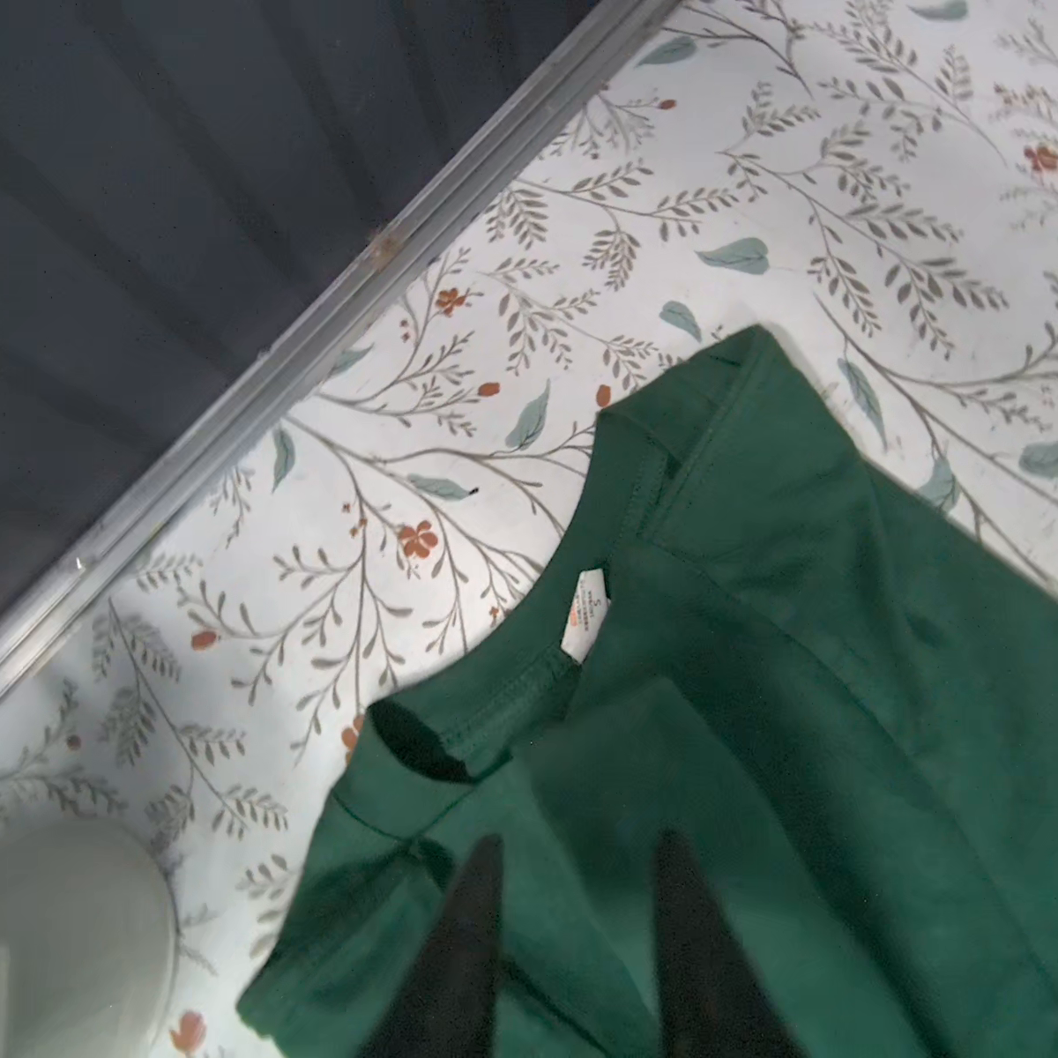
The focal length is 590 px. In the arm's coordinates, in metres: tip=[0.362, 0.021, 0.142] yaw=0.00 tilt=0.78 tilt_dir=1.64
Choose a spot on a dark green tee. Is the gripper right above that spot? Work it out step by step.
Dark green tee: pixel (1010, 861)
Where the gripper would land: (591, 796)
Offset right in the picture ≈ 0.140 m
Offset up in the picture ≈ -0.020 m
Picture right, in the arm's axes = (cos(yaw), sin(yaw)) = (cos(0.00), sin(0.00)) = (1.000, 0.000)
Picture up, in the arm's axes = (-sin(yaw), cos(yaw)) = (0.000, 1.000)
Move = offset right × picture right + offset up × picture up = 0.140 × (1.000, 0.000) + (-0.020) × (0.000, 1.000) = (0.140, -0.020) m
Target = tip + move = (0.362, 0.021) + (0.140, -0.020) = (0.502, 0.001) m
Length of the move = √(0.140² + (-0.020)²) = 0.141 m
Lined up (within 0.02 m)? 0.141 ≥ 0.02, so no
